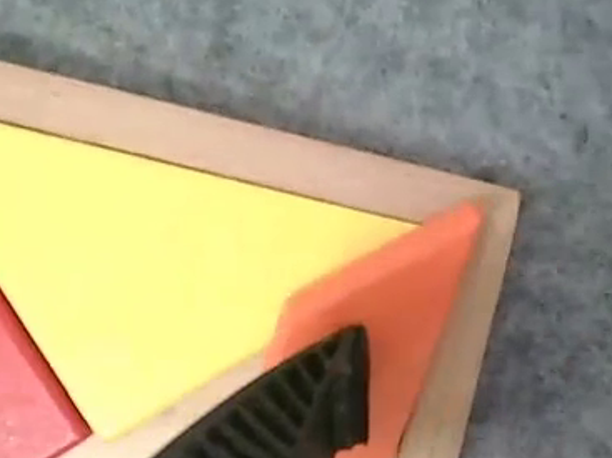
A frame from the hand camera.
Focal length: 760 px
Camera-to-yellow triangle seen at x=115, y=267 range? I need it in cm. 13.3 cm
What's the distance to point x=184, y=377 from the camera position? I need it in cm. 13.3 cm
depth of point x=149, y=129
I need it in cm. 13.2 cm
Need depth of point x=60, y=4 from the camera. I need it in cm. 14.3 cm
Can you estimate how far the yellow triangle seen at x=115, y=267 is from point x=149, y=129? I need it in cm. 2.4 cm
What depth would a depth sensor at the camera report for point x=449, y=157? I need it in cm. 13.6 cm
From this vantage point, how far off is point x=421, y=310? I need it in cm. 12.7 cm
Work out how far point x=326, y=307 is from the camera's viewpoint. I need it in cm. 12.6 cm
